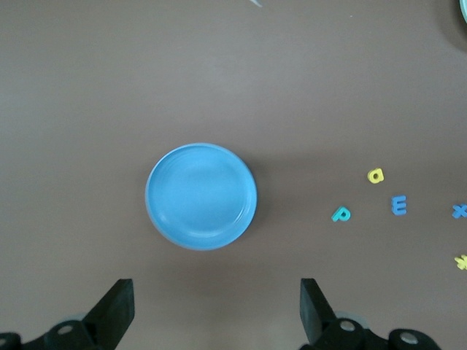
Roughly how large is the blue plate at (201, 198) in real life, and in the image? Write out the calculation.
Physical span ≈ 19.8 cm
Edge pixels: (145, 196), (256, 196)
Apparent span = 256 - 145 = 111 px
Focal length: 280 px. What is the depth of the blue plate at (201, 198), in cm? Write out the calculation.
Distance from the camera = focal length · physical span / apparent span = 280 · 19.8 / 111 = 49.9 cm
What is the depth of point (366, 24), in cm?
46.0
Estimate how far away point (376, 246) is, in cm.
55.1
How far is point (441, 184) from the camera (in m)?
0.522
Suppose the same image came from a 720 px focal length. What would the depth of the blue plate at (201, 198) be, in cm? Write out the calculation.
Distance from the camera = focal length · physical span / apparent span = 720 · 19.8 / 111 = 128.4 cm
